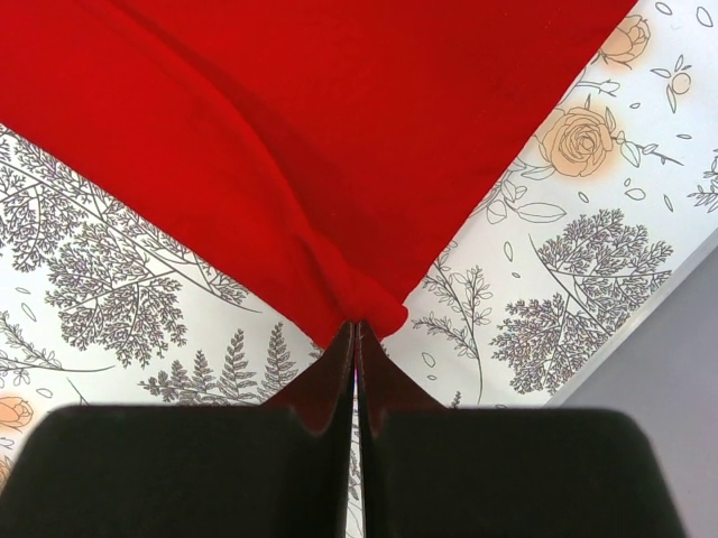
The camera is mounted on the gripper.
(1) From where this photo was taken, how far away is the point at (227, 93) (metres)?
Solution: About 0.164 metres.
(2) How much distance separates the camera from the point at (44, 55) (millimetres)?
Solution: Close to 157 millimetres.
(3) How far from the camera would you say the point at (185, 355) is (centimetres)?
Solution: I'd say 19.5 centimetres.
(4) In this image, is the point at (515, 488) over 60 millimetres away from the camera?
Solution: No.
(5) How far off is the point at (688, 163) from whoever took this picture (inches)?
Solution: Somewhere near 7.0 inches.
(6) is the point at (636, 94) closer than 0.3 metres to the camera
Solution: Yes.
